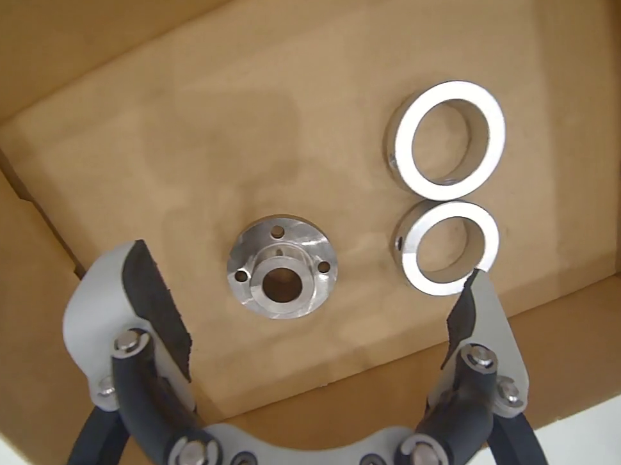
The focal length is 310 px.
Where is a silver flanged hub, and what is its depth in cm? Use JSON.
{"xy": [283, 267], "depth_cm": 15.8}
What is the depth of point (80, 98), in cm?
12.8
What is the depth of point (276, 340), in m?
0.178
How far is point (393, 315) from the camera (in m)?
0.177
